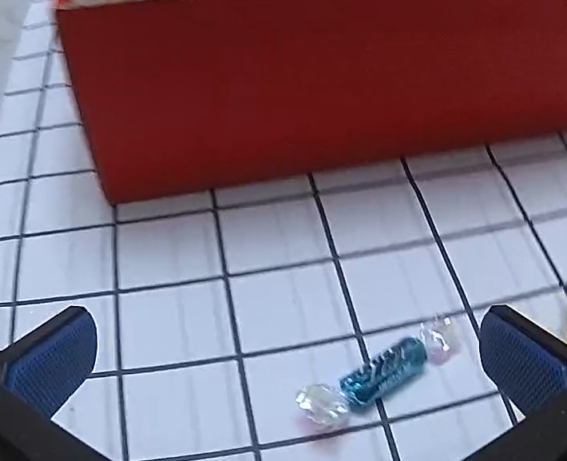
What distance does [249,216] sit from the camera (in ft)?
0.91

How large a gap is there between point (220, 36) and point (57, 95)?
0.546 feet

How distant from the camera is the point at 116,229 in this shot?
27.2 cm

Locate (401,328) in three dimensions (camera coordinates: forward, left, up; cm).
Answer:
(23.8, -4.7, -4.0)

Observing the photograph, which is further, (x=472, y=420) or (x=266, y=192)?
(x=266, y=192)

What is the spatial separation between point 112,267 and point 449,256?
0.491ft

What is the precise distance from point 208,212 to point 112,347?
0.263 ft

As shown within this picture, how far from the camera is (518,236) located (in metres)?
0.27

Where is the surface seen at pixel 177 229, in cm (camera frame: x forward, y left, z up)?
(27.3, 4.9, 0.0)

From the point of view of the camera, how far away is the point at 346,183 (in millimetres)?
288

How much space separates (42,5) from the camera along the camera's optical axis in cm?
40.7

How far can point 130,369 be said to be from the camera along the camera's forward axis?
22.8 cm

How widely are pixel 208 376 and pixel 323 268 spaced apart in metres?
0.07

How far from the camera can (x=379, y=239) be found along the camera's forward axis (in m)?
0.27

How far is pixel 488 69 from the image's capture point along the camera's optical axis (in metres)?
0.25

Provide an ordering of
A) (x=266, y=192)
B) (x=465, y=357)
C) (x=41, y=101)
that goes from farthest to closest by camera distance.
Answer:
1. (x=41, y=101)
2. (x=266, y=192)
3. (x=465, y=357)

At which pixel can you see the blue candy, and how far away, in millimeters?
(379, 368), 213 millimeters

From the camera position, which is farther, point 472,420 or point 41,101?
point 41,101
